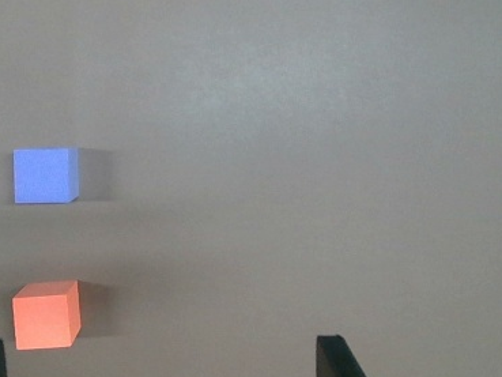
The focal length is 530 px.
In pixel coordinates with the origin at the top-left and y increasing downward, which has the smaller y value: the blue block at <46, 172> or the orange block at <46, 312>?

The blue block

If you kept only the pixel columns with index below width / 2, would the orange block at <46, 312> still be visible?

Yes

